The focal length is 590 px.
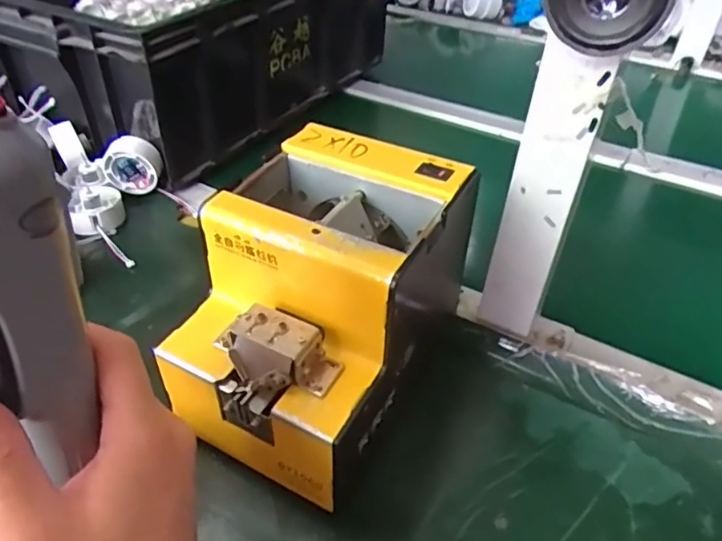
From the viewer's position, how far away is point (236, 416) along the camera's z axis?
1.081 ft

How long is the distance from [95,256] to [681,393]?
1.607 ft

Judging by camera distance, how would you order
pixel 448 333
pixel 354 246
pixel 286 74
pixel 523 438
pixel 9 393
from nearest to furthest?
1. pixel 9 393
2. pixel 354 246
3. pixel 523 438
4. pixel 448 333
5. pixel 286 74

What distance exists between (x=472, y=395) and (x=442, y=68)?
77.4 cm

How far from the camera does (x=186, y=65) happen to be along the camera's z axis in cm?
56.9

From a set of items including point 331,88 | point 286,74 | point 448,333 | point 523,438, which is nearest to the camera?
point 523,438

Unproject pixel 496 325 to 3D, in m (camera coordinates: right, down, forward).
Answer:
(0.101, 0.041, 0.444)

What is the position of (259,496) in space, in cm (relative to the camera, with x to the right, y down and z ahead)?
(-6.1, 13.6, 35.1)

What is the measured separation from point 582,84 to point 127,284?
380mm

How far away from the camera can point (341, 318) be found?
321mm

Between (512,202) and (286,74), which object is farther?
(286,74)

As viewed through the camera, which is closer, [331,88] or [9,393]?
[9,393]

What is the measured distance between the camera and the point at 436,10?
1.114 meters

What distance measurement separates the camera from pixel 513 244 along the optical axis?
16.01 inches

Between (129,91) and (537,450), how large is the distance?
49.7 cm

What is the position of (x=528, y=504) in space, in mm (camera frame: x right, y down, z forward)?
(98, 138, 353)

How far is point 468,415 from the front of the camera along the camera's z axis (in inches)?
15.61

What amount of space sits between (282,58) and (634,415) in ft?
1.744

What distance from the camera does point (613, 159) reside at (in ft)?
2.233

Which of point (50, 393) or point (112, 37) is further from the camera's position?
point (112, 37)

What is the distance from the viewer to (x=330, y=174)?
0.375m

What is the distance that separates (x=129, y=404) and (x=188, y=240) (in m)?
0.336

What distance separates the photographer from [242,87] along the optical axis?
68.4 centimetres
